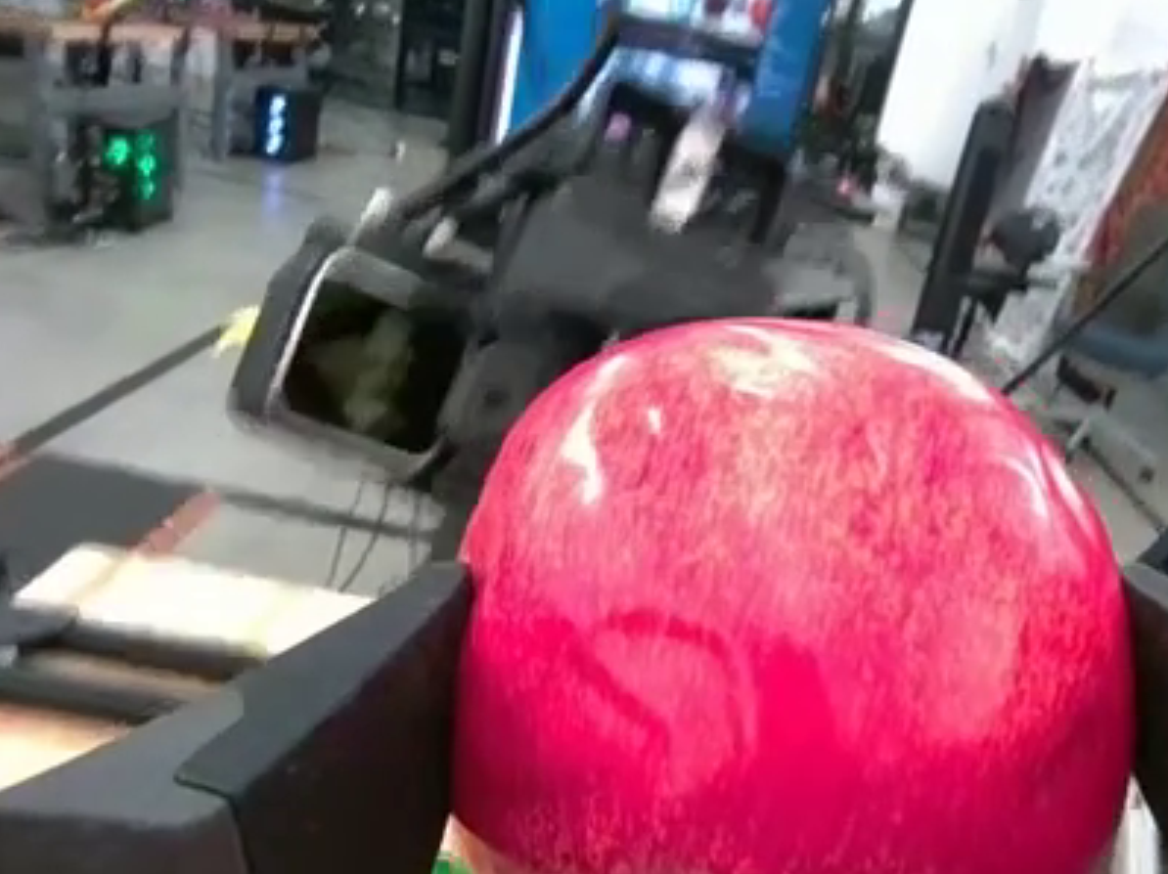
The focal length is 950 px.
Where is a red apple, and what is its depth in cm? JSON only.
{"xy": [796, 705], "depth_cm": 8.1}
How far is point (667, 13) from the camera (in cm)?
125.8
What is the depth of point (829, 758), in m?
0.080
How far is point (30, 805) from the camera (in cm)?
5.8
